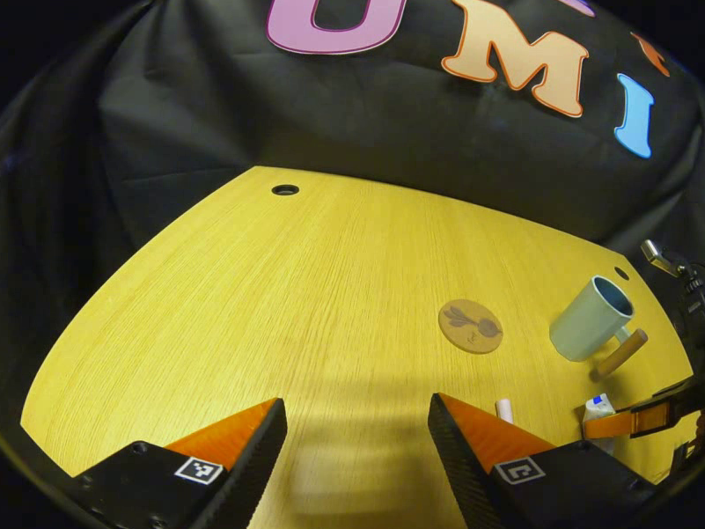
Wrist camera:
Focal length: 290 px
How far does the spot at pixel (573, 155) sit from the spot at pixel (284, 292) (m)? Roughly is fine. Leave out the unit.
0.73
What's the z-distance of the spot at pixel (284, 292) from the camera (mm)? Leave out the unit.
300
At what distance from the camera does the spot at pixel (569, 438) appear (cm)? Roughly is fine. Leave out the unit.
17
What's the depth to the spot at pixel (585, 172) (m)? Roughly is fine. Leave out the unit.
0.50
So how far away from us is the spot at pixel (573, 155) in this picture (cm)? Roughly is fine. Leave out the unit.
48
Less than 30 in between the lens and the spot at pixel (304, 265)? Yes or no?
yes
